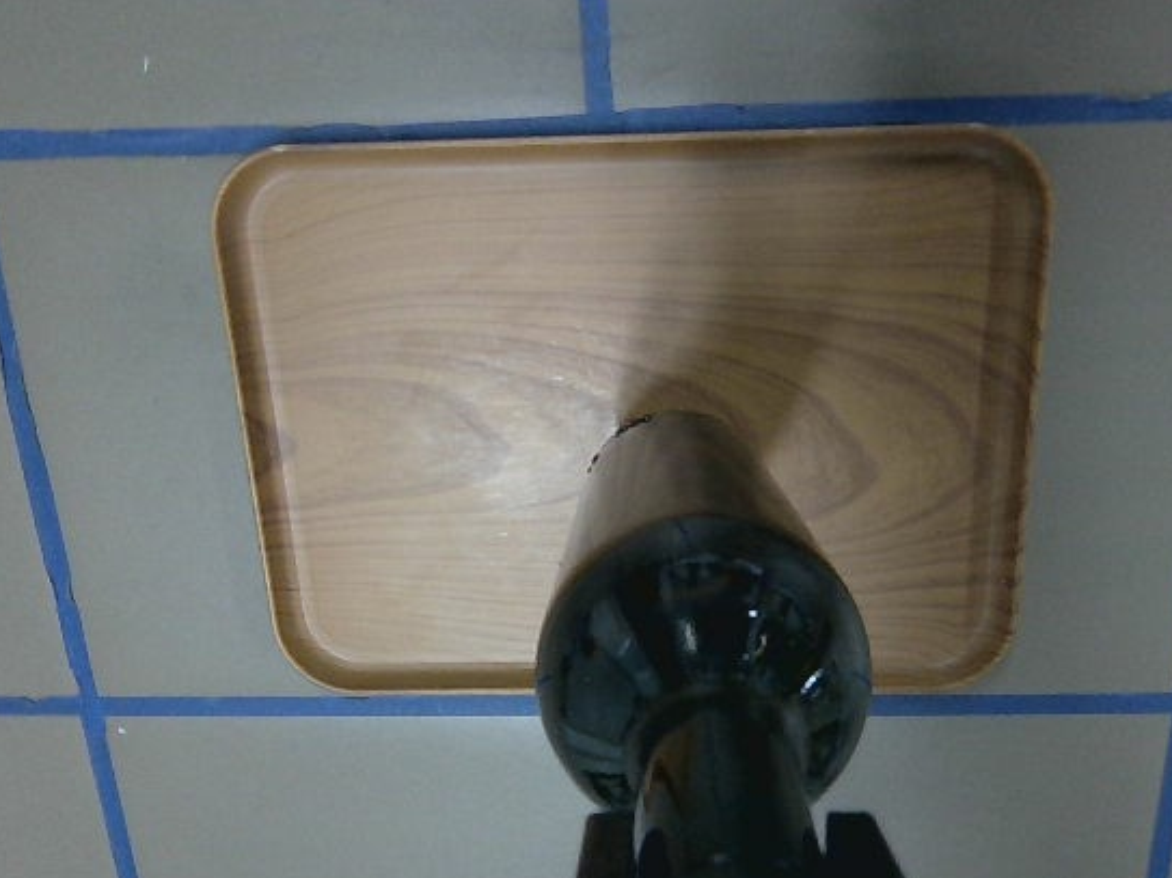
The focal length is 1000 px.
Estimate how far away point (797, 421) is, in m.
0.392
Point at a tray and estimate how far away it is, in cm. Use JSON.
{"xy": [456, 309], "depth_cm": 38.4}
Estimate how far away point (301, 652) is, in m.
0.430
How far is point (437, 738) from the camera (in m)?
0.447
